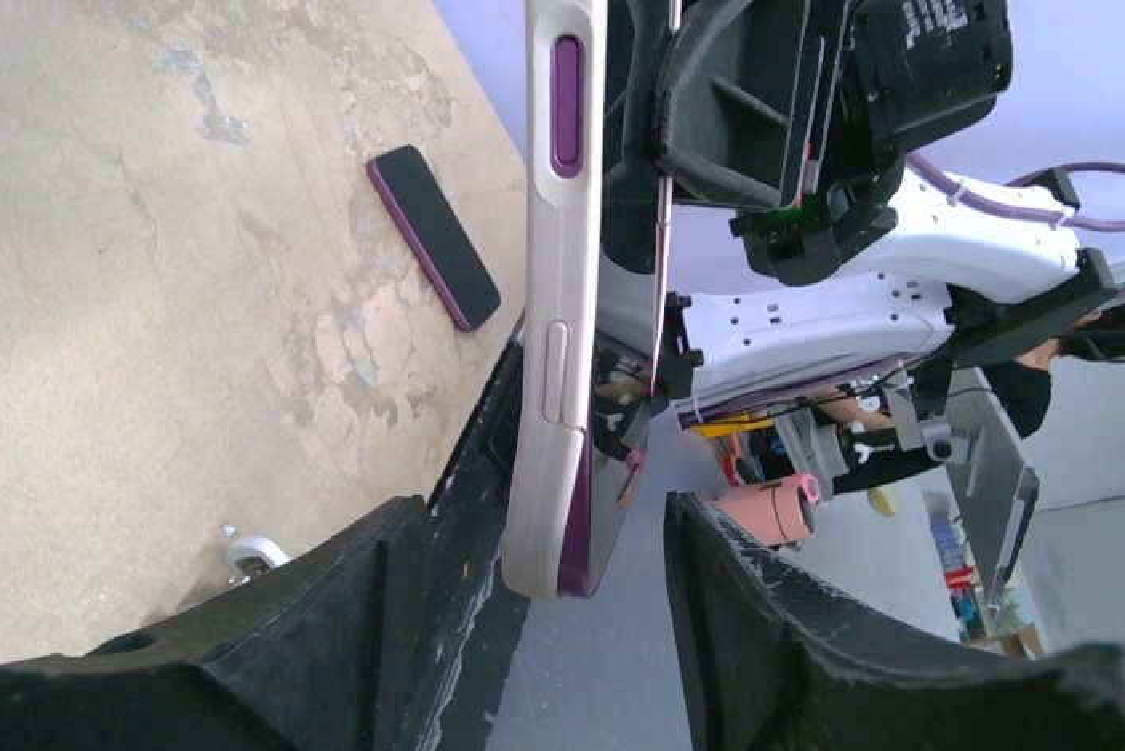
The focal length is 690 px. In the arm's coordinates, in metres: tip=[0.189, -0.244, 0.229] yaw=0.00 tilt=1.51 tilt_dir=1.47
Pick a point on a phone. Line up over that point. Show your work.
Phone: at (397, 168)
Spot straight below the gripper: (30, 650)
Error right in the picture ≈ 0.090 m
Error up in the picture ≈ 0.369 m
Picture right, in the arm's axes = (cos(yaw), sin(yaw)) = (cos(0.00), sin(0.00)) = (1.000, 0.000)
Picture up, in the arm's axes = (-sin(yaw), cos(yaw)) = (0.000, 1.000)
Move = error right * picture right + error up * picture up = 0.090 * (1.000, 0.000) + 0.369 * (0.000, 1.000) = (0.090, 0.369) m
Target = tip + move = (0.189, -0.244) + (0.090, 0.369) = (0.279, 0.125) m
Distance to move = sqrt(0.090^2 + 0.369^2) = 0.380 m
Lined up already (within 0.02 m)? 0.380 >= 0.02, so no
